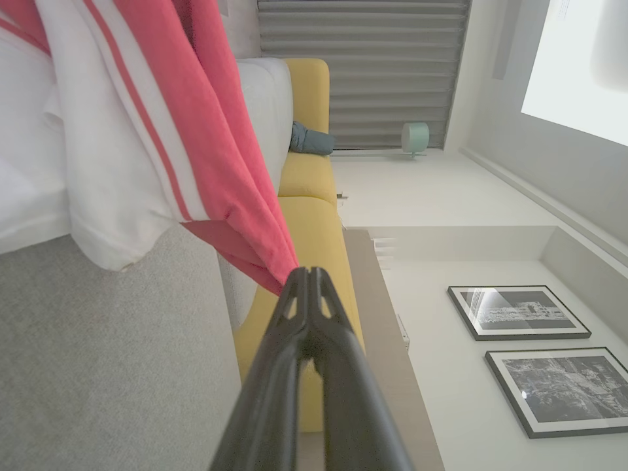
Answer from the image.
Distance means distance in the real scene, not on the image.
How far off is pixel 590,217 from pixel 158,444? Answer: 2.82 m
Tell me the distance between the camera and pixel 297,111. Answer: 2.67 m
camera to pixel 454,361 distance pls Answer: 1.46 m
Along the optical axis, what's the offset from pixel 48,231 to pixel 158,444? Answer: 0.11 m
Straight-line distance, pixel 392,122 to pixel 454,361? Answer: 2.91 m
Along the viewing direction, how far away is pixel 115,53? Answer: 0.13 m
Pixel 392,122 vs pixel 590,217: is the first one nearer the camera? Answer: no
